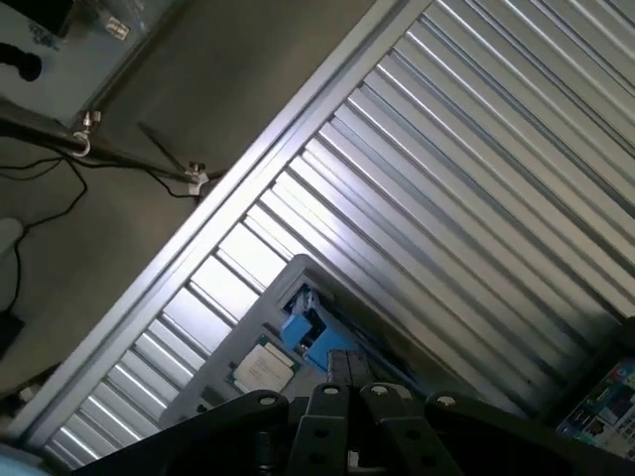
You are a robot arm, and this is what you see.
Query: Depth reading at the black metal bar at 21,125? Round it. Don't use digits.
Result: Thirty-five centimetres
